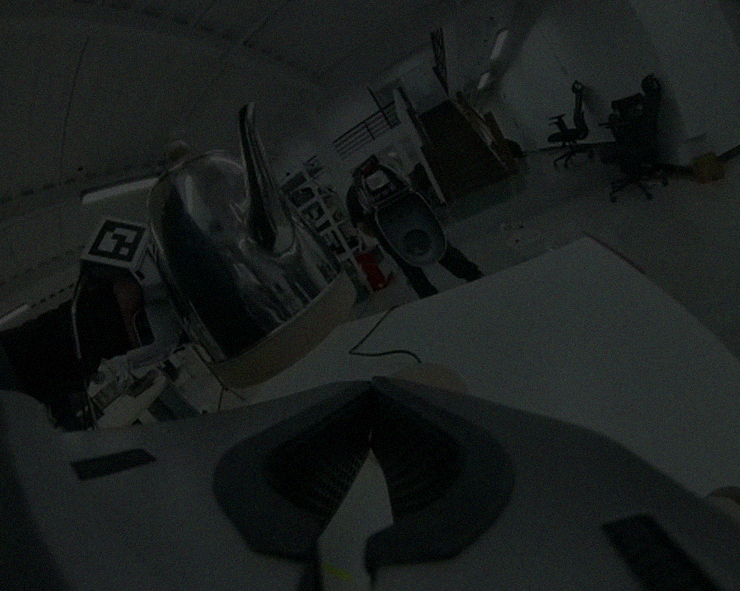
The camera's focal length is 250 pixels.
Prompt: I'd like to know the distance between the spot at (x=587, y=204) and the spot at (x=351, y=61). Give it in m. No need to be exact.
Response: 3.3

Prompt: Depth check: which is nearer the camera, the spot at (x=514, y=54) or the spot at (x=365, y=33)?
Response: spot at (x=365, y=33)

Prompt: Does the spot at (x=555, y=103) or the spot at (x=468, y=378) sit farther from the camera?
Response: spot at (x=555, y=103)

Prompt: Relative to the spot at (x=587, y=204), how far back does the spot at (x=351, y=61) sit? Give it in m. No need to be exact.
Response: 0.3

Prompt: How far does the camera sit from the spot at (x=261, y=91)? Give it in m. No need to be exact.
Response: 2.2

